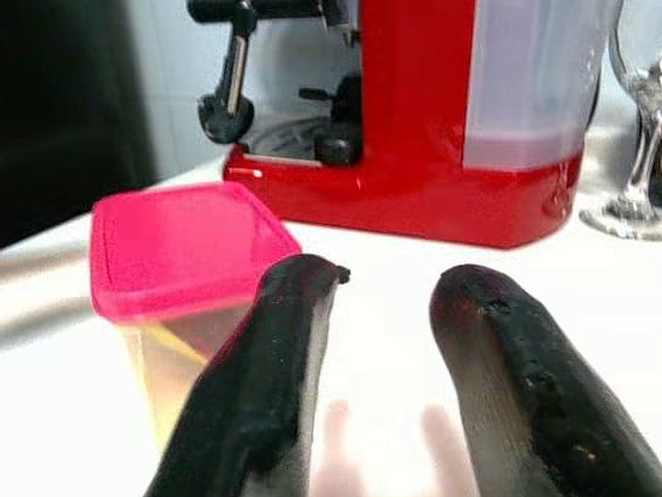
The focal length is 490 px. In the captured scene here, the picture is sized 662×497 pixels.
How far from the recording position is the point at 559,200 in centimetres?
32.3

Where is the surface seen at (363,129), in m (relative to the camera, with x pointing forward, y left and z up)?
(0.351, -0.023, 0.087)

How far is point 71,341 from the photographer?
22.9cm

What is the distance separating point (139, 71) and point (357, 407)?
62.0 cm

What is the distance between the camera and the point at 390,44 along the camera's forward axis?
28.4 cm

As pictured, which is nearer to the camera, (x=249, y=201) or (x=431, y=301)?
(x=431, y=301)

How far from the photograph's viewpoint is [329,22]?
373 mm

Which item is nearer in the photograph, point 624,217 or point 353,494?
point 353,494

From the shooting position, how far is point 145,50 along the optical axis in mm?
641

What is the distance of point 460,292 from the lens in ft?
0.285

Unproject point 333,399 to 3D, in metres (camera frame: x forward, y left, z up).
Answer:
(0.191, -0.001, -0.059)

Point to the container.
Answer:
(187,276)

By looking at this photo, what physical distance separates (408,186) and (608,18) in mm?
159

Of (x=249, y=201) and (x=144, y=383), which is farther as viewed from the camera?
(x=249, y=201)

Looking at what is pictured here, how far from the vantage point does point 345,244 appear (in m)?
0.329

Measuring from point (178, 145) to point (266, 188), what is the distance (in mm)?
381

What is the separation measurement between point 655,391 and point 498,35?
19.3 cm

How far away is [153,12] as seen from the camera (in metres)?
0.614
